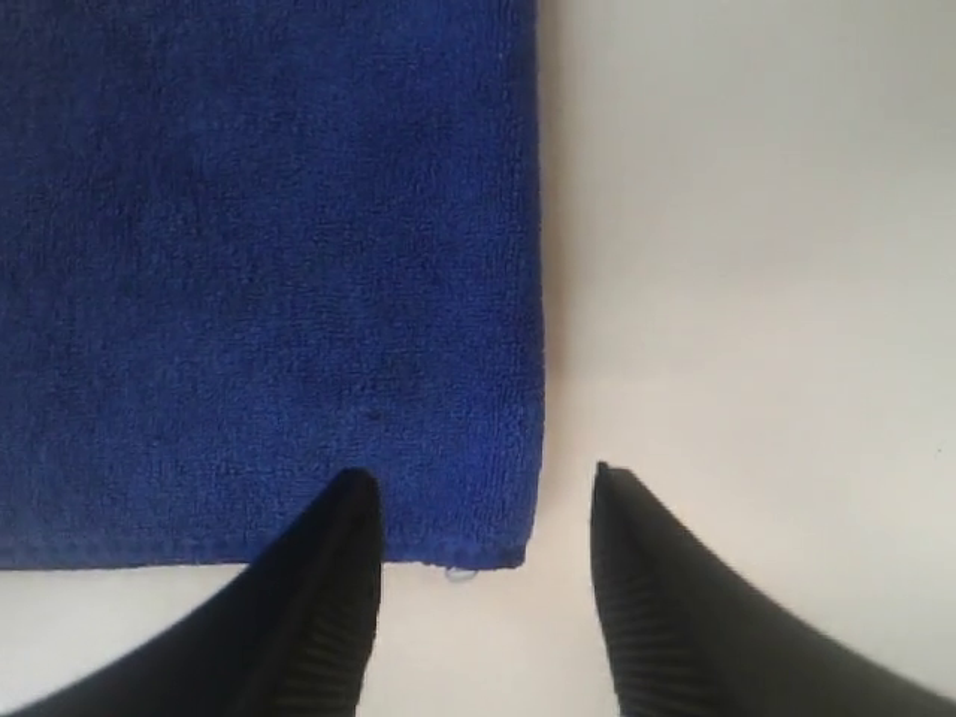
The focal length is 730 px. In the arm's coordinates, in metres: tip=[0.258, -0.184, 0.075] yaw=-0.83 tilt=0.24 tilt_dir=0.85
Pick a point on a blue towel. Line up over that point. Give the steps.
Blue towel: at (271, 272)
Where the gripper would land: (488, 436)
Offset right in the image ≈ -0.051 m
Offset up in the image ≈ 0.037 m
Image right, in the arm's axes = (cos(yaw), sin(yaw)) = (cos(-0.83), sin(-0.83)) = (0.675, -0.738)
Image up, in the arm's axes = (-sin(yaw), cos(yaw)) = (0.738, 0.675)
Move = offset right × image right + offset up × image up = -0.051 × (0.675, -0.738) + 0.037 × (0.738, 0.675) = (-0.007, 0.063) m
Target = tip + move = (0.258, -0.184) + (-0.007, 0.063) = (0.251, -0.121) m
Length of the move = √((-0.007)² + 0.063²) = 0.063 m
Lined up already (within 0.02 m)? 0.063 ≥ 0.02, so no
